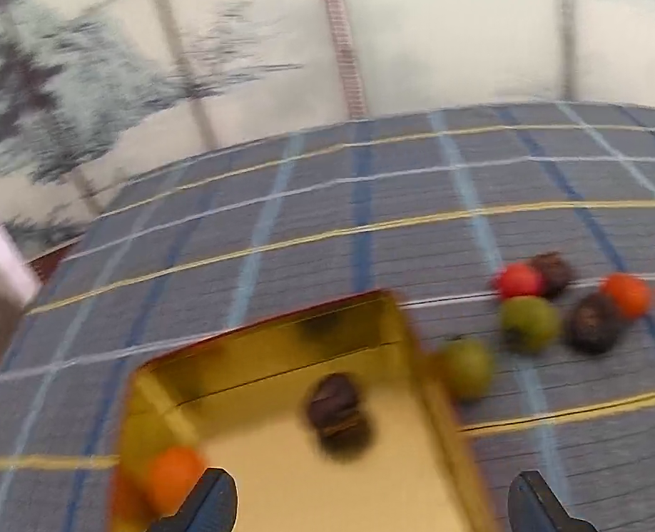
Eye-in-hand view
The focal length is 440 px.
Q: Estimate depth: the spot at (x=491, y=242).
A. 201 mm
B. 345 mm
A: B
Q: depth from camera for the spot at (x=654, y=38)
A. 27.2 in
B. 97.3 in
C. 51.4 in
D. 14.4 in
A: A
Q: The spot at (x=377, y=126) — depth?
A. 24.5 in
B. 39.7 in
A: A
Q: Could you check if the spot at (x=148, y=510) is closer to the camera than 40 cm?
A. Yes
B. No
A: A
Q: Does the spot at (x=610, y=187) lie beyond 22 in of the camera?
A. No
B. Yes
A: A
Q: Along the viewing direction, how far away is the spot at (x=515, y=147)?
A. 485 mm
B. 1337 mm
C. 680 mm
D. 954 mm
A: A
